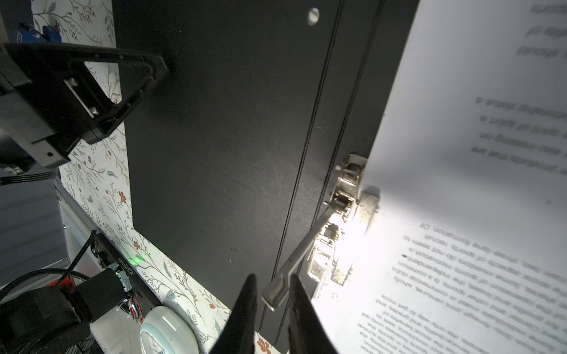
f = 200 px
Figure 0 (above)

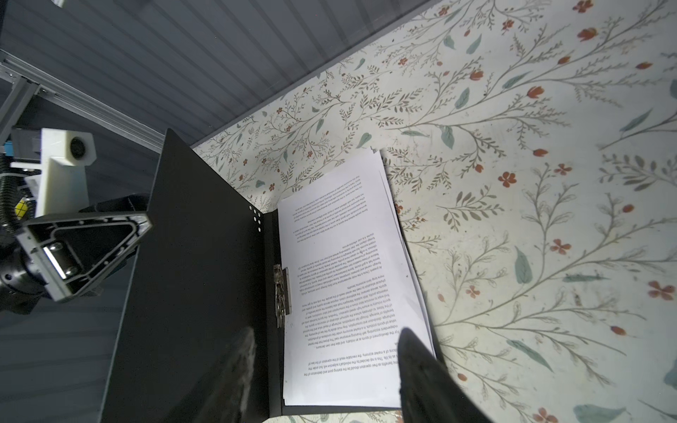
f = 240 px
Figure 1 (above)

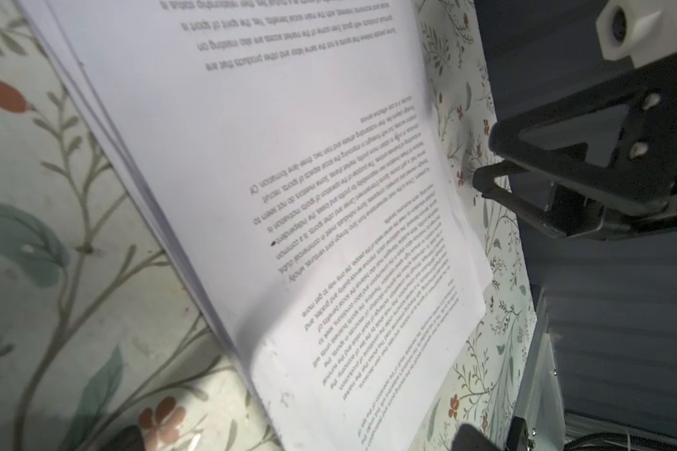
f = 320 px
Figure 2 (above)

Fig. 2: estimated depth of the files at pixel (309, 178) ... 14.8 cm
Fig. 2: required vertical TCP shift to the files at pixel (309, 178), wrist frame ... Up 5.5 cm
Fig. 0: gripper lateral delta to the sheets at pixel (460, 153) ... Right 9.2 cm
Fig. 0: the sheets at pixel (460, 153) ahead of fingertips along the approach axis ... 2.7 cm
